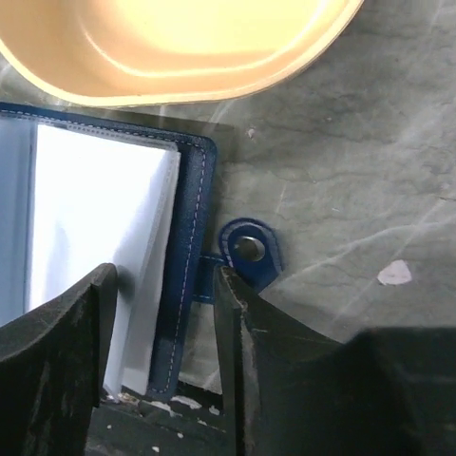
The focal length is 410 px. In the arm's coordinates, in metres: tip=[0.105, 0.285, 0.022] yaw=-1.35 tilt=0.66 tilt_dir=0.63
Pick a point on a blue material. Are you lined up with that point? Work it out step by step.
Blue material: at (197, 147)
Where the gripper would land if lowered vertically: (167, 274)
Offset right in the image ≈ 0.009 m
Offset up in the image ≈ 0.046 m
Image right, in the arm's axes = (cos(yaw), sin(yaw)) = (cos(-1.35), sin(-1.35)) = (0.219, -0.976)
Image up, in the arm's axes = (-sin(yaw), cos(yaw)) = (0.976, 0.219)
Move = offset right × image right + offset up × image up = 0.009 × (0.219, -0.976) + 0.046 × (0.976, 0.219) = (0.047, 0.001) m
Goal = tip + move = (0.105, 0.285) + (0.047, 0.001) = (0.152, 0.286) m
Distance to move = √(0.047² + 0.001²) = 0.047 m
Lined up (within 0.02 m)? 0.047 ≥ 0.02, so no
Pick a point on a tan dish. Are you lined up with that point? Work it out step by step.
Tan dish: at (109, 52)
Where the gripper would land if lowered vertically: (167, 274)
Offset right in the image ≈ -0.024 m
Offset up in the image ≈ 0.078 m
Image right, in the arm's axes = (cos(yaw), sin(yaw)) = (cos(-1.35), sin(-1.35)) = (0.219, -0.976)
Image up, in the arm's axes = (-sin(yaw), cos(yaw)) = (0.976, 0.219)
Move = offset right × image right + offset up × image up = -0.024 × (0.219, -0.976) + 0.078 × (0.976, 0.219) = (0.071, 0.041) m
Goal = tip + move = (0.105, 0.285) + (0.071, 0.041) = (0.176, 0.326) m
Distance to move = √(0.071² + 0.041²) = 0.082 m
Lined up (within 0.02 m)? 0.082 ≥ 0.02, so no
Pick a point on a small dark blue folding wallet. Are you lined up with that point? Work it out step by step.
Small dark blue folding wallet: at (23, 194)
Where the gripper would land if lowered vertically: (167, 274)
Offset right in the image ≈ -0.056 m
Offset up in the image ≈ 0.028 m
Image right, in the arm's axes = (cos(yaw), sin(yaw)) = (cos(-1.35), sin(-1.35)) = (0.219, -0.976)
Image up, in the arm's axes = (-sin(yaw), cos(yaw)) = (0.976, 0.219)
Move = offset right × image right + offset up × image up = -0.056 × (0.219, -0.976) + 0.028 × (0.976, 0.219) = (0.015, 0.061) m
Goal = tip + move = (0.105, 0.285) + (0.015, 0.061) = (0.120, 0.346) m
Distance to move = √(0.015² + 0.061²) = 0.063 m
Lined up (within 0.02 m)? 0.063 ≥ 0.02, so no
